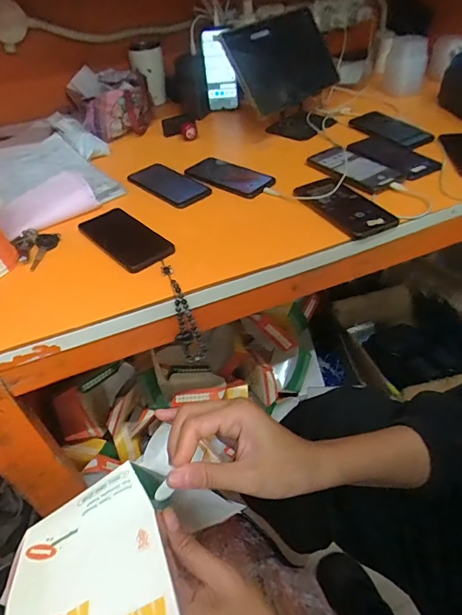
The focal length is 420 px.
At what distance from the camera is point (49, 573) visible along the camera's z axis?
267mm

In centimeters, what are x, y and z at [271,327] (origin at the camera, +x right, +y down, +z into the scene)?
(9.0, 4.4, 93.9)

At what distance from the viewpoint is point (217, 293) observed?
22.15 inches

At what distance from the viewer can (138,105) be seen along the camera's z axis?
91.2cm

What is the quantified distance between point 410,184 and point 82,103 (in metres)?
0.697

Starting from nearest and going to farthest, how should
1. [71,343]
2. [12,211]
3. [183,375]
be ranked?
[71,343] < [12,211] < [183,375]

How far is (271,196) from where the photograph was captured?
0.705m

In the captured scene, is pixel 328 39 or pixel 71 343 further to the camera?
pixel 328 39

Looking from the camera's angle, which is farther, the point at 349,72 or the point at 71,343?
the point at 349,72

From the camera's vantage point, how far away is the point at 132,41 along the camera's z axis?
0.972 meters

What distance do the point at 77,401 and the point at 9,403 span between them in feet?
1.157

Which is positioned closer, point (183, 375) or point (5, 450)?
point (5, 450)

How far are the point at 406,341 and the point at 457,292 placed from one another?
0.601 ft

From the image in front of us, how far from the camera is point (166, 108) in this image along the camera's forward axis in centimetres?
103.8

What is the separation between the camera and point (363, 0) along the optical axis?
1.070 m

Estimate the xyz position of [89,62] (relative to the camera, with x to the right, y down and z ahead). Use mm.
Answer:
(-348, -602, 1037)

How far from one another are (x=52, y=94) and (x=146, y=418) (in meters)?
0.903

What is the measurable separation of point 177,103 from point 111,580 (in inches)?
40.97

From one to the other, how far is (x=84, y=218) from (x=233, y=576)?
562mm

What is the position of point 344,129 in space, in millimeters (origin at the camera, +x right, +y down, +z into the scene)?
(226, -357, 847)

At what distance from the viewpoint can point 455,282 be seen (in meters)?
1.097

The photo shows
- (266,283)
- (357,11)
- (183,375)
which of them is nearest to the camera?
(266,283)

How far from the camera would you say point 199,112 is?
3.466 ft
